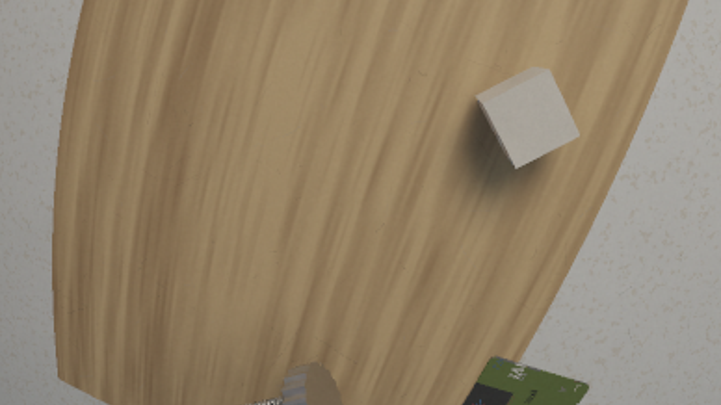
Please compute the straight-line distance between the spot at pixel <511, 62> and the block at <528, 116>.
0.029 m.

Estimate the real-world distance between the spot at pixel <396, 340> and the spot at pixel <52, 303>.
0.183 m.

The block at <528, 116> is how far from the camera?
0.147 m.

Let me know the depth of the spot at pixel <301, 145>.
0.184 m.

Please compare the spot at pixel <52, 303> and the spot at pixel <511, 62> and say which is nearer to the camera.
The spot at pixel <511, 62>.

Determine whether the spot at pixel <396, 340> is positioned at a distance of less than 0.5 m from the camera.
Yep.

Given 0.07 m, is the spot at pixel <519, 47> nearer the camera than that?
Nope.

